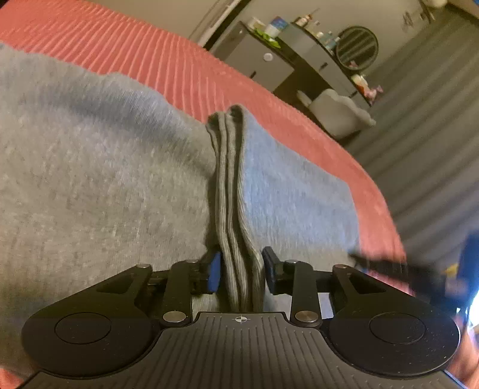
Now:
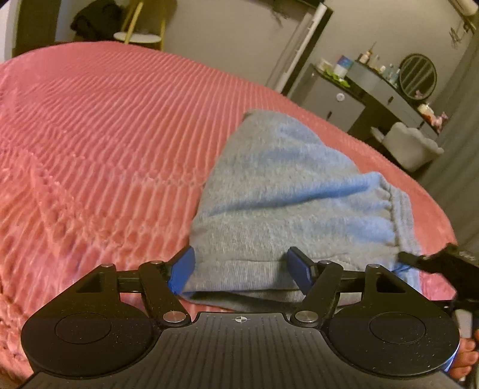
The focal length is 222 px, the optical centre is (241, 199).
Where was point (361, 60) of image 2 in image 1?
[298, 23]
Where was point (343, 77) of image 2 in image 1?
[274, 37]
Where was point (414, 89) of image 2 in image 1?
[349, 59]
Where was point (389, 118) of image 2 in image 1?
[319, 84]
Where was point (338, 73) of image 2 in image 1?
[269, 33]
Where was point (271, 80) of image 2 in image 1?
[194, 35]
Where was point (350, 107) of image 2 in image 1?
[277, 68]
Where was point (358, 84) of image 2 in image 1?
[290, 47]
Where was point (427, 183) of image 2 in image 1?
[355, 152]
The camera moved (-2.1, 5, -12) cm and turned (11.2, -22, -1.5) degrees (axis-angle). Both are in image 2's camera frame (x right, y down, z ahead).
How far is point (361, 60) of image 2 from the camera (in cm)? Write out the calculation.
In image 1: (298, 23)
Lens distortion: too large to triangulate
Estimated depth ≈ 145.6 cm
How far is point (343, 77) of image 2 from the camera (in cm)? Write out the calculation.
In image 1: (274, 37)
Lens distortion: too large to triangulate
Estimated depth ≈ 156.9 cm
